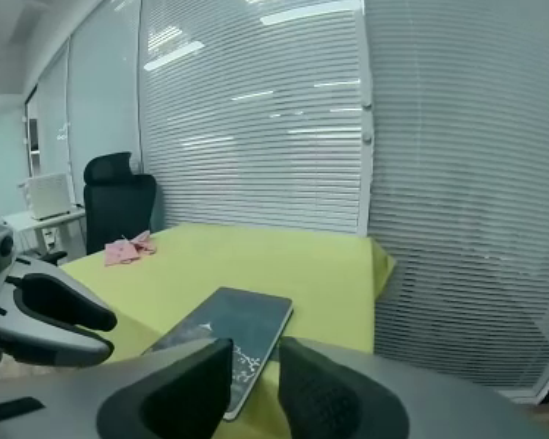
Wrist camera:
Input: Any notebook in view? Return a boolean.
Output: true
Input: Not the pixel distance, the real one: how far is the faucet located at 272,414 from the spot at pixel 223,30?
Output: I can't find the faucet in this picture.
